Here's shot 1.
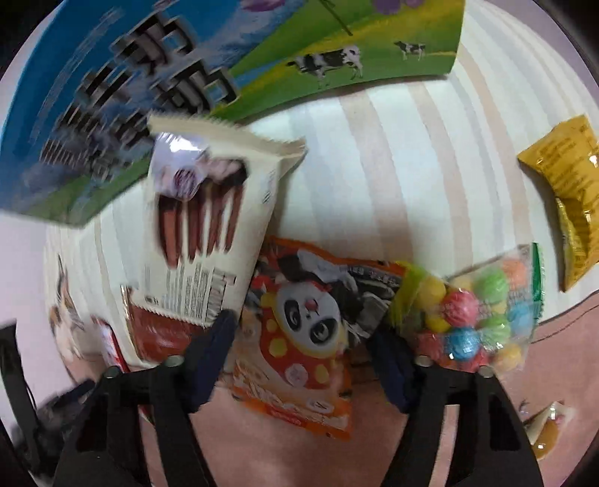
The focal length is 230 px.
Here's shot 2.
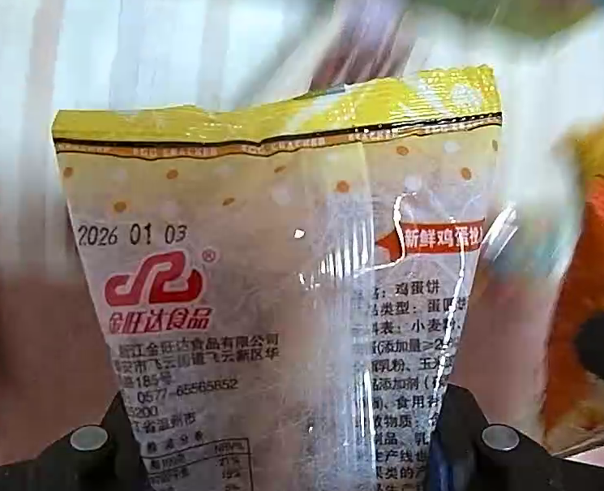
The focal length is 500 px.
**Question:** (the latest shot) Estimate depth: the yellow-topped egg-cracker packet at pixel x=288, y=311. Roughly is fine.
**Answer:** 8 cm, roughly.

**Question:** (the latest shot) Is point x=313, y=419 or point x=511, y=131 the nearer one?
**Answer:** Point x=313, y=419 sits closer.

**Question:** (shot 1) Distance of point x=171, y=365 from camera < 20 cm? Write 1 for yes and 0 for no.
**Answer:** 1

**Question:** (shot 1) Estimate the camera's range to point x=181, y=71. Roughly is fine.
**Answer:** Somewhere near 8 cm.

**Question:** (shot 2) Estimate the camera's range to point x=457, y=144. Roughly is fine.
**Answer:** Roughly 8 cm from the viewpoint.

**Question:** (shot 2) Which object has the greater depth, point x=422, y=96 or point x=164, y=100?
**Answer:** Point x=164, y=100 is the more distant one.

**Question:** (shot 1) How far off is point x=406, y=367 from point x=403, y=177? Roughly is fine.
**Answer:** approx 8 cm

